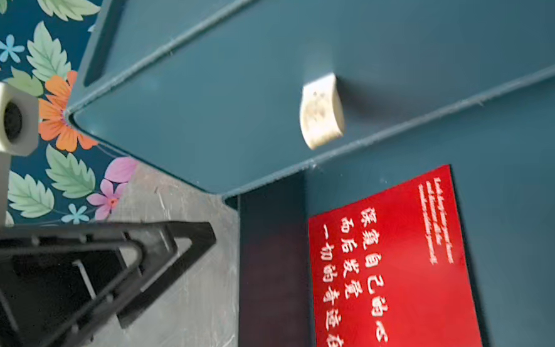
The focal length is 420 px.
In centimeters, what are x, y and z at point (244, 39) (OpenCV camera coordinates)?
(-0.8, -3.8, 13.9)

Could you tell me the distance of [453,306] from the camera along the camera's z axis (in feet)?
0.632

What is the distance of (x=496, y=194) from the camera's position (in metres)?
0.197

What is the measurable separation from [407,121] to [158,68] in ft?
0.292

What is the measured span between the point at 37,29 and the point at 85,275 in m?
0.536

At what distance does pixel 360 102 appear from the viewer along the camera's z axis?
0.154 metres

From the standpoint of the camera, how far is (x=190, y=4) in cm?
15.1

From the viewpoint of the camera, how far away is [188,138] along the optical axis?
0.184 metres

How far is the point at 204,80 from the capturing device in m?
0.155

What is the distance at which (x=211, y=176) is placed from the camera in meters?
0.208

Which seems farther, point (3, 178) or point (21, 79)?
point (21, 79)

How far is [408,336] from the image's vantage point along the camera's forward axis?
0.204 metres

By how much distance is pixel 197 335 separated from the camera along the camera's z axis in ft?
1.417

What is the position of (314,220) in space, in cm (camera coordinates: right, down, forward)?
(2.6, 2.9, 27.5)

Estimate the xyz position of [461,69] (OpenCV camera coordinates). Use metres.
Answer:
(0.062, -0.033, 0.136)

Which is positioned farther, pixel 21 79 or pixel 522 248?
pixel 21 79

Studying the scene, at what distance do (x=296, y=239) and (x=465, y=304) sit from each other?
11.4cm

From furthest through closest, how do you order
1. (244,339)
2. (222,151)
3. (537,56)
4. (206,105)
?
(244,339)
(222,151)
(206,105)
(537,56)

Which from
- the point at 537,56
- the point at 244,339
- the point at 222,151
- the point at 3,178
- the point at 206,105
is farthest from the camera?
the point at 3,178

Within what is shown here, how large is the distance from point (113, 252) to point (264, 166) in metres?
0.074

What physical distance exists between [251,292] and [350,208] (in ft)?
0.247

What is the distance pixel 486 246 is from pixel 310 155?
0.320ft
